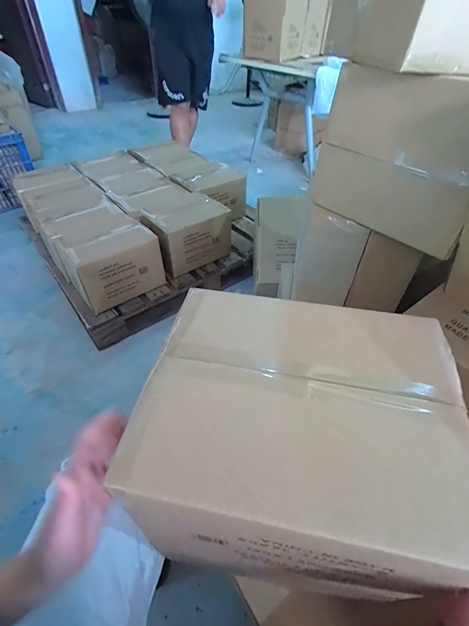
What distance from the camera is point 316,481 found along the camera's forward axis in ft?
0.877

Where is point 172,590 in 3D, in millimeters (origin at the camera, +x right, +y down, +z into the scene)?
(-143, 641, 731)

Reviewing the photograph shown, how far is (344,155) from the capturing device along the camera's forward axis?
0.618m

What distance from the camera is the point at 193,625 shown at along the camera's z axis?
69.3 cm

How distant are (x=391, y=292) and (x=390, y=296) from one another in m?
0.011

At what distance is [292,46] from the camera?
6.739 ft

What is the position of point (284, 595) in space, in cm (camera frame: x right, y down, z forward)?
(7.2, 40.9, 45.9)

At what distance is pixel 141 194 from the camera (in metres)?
1.475

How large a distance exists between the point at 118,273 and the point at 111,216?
376 millimetres

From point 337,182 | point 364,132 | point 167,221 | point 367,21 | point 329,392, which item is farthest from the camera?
point 167,221

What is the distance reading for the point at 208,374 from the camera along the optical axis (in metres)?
0.314

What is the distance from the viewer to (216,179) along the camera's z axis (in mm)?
1639

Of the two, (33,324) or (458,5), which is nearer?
(458,5)

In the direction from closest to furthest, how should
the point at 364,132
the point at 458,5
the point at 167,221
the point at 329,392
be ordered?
the point at 329,392, the point at 458,5, the point at 364,132, the point at 167,221

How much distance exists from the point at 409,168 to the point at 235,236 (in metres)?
1.043

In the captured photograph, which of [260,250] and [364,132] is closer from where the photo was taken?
[364,132]

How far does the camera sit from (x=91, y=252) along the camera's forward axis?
3.731 ft

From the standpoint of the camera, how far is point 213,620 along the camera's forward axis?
0.689 meters

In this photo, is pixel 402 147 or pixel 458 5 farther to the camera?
pixel 402 147

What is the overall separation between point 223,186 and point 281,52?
1.197m

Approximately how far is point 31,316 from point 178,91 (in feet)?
5.531

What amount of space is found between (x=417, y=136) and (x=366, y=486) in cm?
53.6

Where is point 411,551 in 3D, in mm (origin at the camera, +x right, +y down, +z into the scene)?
(127, 171, 229)
